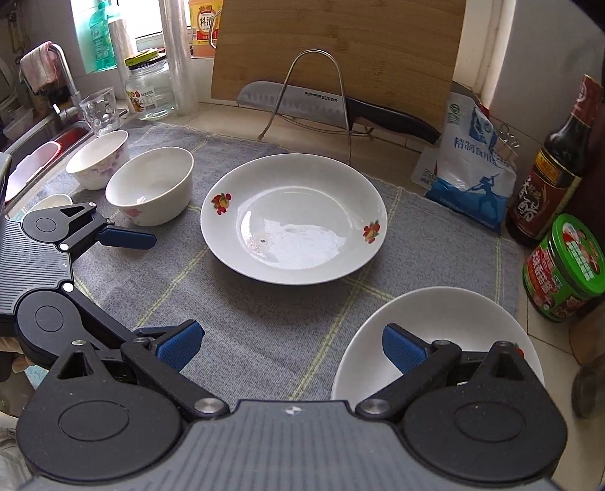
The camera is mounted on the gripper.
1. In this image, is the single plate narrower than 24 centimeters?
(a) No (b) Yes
b
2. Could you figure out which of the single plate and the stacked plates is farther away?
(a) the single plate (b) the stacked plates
a
